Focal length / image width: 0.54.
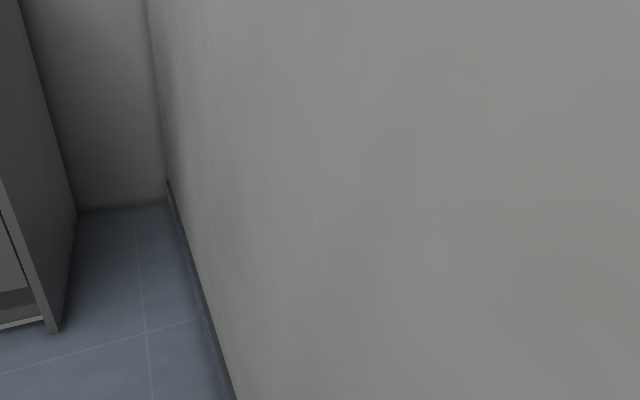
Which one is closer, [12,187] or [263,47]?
[263,47]

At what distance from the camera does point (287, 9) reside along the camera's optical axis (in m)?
0.214

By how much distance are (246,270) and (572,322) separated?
0.364 m

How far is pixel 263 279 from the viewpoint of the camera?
35.7cm

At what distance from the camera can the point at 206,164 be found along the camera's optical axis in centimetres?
55.6

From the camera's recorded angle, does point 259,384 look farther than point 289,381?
Yes

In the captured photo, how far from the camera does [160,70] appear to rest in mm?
1008

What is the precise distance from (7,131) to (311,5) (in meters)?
0.820

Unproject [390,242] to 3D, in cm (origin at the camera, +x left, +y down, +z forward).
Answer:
(-3.1, 1.9, 15.7)

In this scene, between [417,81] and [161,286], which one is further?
[161,286]

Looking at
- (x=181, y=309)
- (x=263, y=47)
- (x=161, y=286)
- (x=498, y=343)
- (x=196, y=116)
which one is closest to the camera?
(x=498, y=343)

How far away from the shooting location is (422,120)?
0.129m

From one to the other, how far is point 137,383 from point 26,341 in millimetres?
301

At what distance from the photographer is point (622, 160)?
77mm

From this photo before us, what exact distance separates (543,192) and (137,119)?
1360 mm

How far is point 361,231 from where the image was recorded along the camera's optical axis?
177mm

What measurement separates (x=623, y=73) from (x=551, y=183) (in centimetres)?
2.8

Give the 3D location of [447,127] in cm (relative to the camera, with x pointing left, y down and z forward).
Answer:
(-4.3, -2.4, 11.9)

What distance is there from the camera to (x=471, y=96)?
0.109 m

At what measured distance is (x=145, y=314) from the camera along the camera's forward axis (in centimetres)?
90.6

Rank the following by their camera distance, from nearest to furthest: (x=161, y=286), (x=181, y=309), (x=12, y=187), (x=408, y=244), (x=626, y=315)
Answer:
1. (x=626, y=315)
2. (x=408, y=244)
3. (x=12, y=187)
4. (x=181, y=309)
5. (x=161, y=286)

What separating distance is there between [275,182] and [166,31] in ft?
2.145

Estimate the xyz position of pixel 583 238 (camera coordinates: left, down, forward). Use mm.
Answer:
(-65, 9, 87)
